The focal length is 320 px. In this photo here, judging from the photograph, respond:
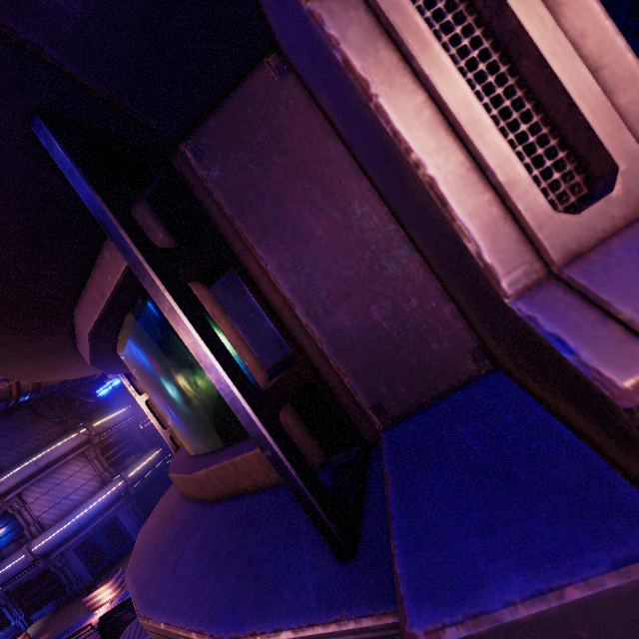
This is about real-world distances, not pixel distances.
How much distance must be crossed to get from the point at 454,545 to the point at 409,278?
697mm

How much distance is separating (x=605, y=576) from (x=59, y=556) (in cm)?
3056

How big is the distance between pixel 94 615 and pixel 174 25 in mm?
24789

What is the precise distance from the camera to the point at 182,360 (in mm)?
1861

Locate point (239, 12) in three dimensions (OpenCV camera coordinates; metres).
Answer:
(-0.22, -0.82, 0.86)

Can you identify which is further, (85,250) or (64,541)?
(64,541)

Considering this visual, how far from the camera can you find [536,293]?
1.90 feet

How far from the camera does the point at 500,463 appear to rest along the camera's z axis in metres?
0.76

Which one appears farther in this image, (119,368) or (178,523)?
(119,368)

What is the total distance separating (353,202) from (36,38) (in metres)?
0.83

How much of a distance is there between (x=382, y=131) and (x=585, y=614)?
90 cm

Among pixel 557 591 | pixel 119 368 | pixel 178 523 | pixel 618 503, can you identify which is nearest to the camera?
pixel 557 591

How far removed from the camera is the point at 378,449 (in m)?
1.22

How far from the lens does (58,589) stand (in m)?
21.5

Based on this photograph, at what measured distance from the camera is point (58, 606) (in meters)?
21.2

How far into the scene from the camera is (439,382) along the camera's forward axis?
105 centimetres

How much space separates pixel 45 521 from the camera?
20953 mm

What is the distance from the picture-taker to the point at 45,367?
8.57 ft

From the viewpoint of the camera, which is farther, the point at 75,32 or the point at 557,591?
the point at 75,32

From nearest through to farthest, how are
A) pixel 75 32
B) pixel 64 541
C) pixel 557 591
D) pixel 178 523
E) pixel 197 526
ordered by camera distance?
pixel 557 591, pixel 75 32, pixel 197 526, pixel 178 523, pixel 64 541

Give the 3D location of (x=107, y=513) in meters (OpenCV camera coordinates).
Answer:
(-14.60, 13.36, 21.98)

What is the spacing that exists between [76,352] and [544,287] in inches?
121

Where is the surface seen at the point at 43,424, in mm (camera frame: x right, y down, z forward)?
(-19333, 7377, 22375)
